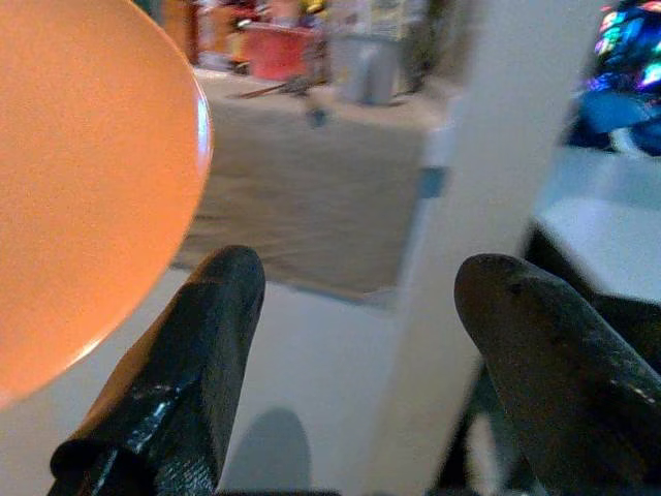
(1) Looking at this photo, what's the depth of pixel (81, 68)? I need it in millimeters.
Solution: Maybe 230 millimeters.
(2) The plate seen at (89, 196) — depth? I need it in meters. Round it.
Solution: Maybe 0.22 meters.
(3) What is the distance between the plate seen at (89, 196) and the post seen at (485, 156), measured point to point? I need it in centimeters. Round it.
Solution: Estimated: 33 centimeters.
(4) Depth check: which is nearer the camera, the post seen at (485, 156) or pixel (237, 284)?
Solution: Pixel (237, 284) is closer.
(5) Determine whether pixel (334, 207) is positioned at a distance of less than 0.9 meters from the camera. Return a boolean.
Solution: true
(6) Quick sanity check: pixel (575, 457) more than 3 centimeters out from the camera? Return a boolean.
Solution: true
